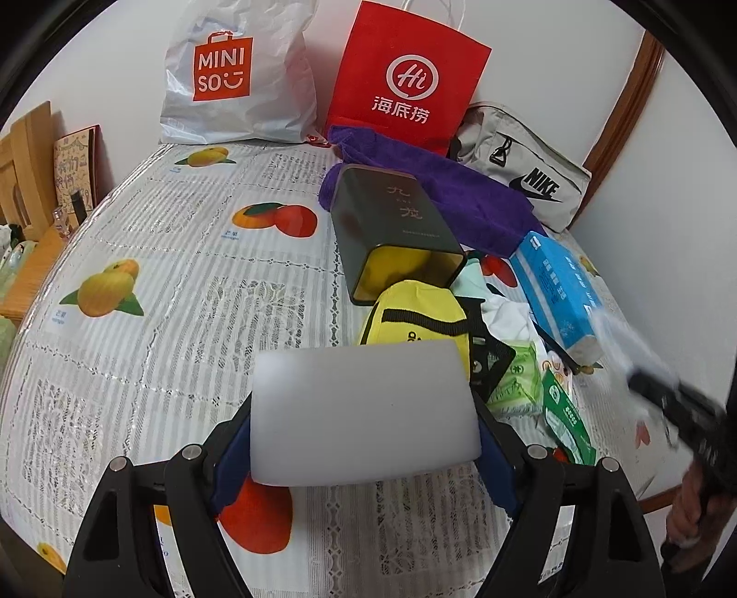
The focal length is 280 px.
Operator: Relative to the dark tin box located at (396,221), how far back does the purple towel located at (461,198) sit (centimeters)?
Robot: 20.8 centimeters
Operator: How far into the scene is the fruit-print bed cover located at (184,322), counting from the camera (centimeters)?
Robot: 16.6 centimeters
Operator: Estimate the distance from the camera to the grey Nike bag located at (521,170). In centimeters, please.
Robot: 42.4 centimeters
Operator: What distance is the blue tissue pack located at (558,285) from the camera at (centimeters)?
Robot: 24.9 centimeters
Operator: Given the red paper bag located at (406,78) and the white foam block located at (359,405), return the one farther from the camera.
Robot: the red paper bag
